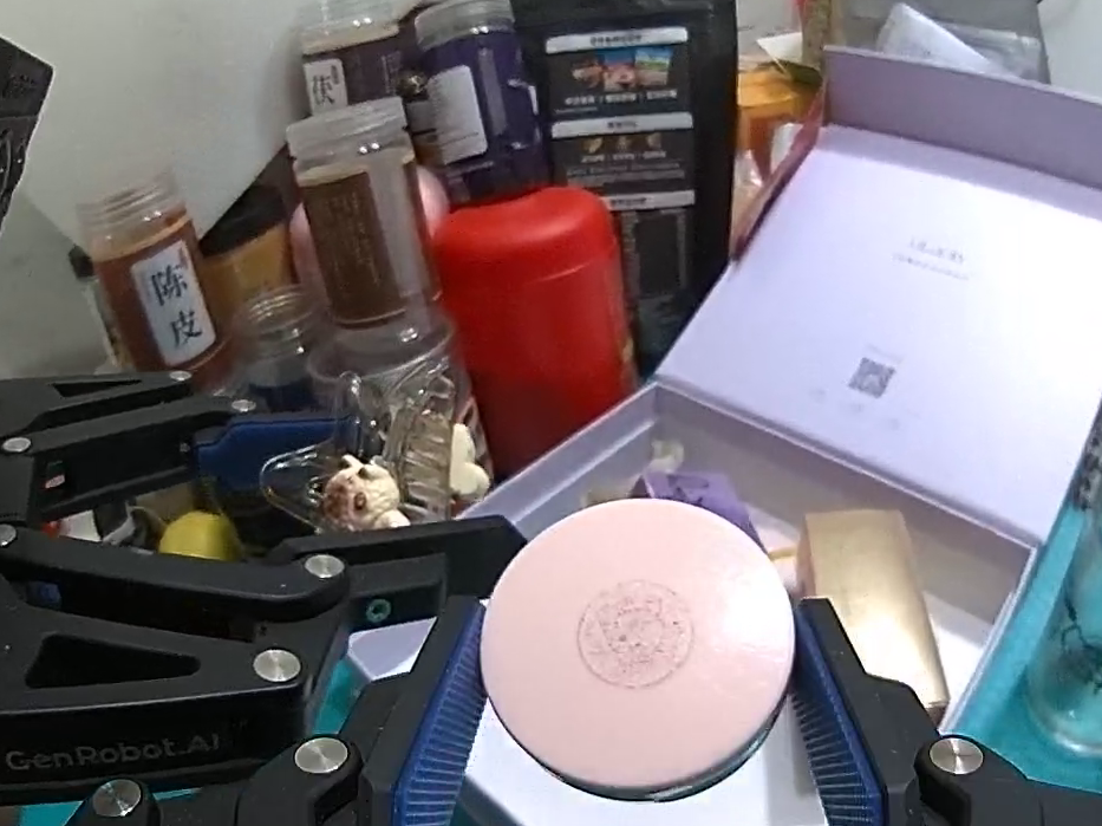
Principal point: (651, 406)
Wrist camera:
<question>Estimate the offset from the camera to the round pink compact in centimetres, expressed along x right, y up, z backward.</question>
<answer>0.0, -3.2, -10.7</answer>
